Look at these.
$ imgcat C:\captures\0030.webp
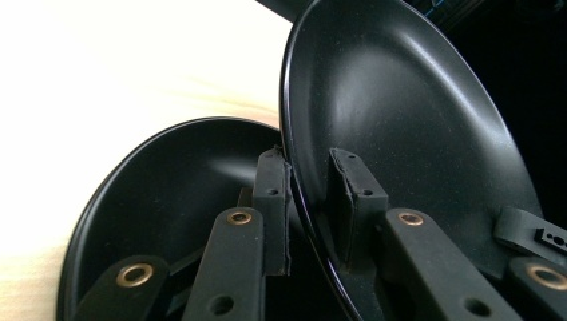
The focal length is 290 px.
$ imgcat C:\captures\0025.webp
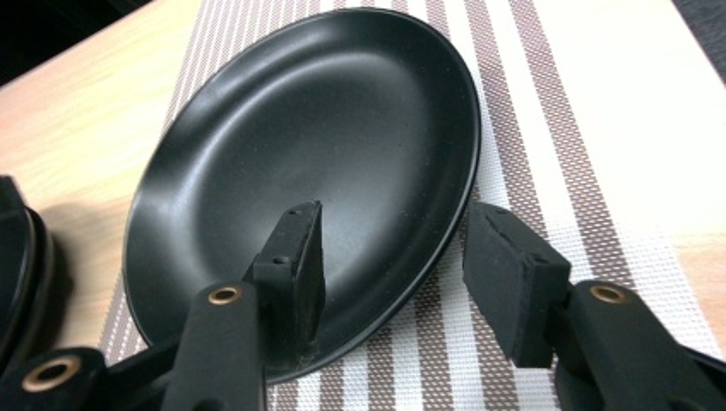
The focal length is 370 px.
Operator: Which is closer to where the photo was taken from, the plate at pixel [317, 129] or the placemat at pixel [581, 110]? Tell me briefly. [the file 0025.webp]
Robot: The placemat, by the look of it.
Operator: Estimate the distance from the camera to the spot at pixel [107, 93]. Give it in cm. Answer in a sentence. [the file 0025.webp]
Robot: The spot at pixel [107, 93] sits about 39.2 centimeters away.
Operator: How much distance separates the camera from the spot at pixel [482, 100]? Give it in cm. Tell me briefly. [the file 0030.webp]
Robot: Roughly 22.8 centimeters from the viewpoint.
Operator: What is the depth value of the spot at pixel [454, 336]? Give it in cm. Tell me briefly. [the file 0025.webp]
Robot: Somewhere near 14.8 centimeters.
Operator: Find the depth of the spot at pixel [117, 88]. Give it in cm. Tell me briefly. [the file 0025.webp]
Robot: 38.6 centimeters.
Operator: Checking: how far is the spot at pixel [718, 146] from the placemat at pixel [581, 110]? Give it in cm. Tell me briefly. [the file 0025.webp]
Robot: Estimated: 4.9 centimeters.
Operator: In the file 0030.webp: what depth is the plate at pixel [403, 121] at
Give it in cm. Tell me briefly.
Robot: Maybe 19.6 centimeters.
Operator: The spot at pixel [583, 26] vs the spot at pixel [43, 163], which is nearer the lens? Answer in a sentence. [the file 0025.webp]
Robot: That's the spot at pixel [583, 26].
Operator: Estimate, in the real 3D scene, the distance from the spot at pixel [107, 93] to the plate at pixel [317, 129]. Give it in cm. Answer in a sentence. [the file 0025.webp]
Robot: My estimate is 30.7 centimeters.
